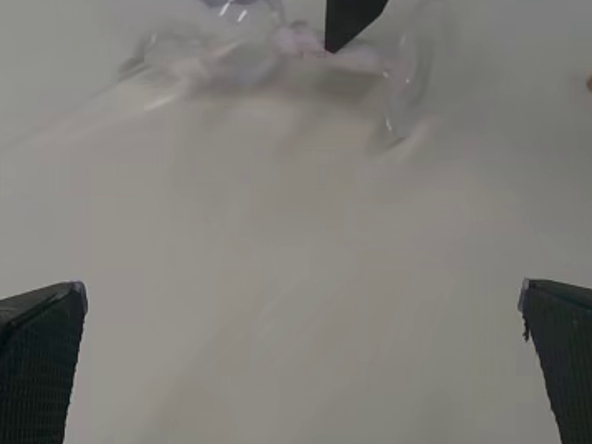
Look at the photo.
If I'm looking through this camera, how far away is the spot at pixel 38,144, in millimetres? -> Approximately 340 millimetres.
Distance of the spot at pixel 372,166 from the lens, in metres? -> Approximately 0.319 metres.
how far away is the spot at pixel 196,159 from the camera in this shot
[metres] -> Approximately 0.325 metres.
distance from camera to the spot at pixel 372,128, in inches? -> Approximately 13.7 inches.
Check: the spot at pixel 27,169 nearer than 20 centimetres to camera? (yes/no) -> No.
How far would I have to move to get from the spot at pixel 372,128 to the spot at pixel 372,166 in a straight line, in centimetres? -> Approximately 3.6 centimetres.
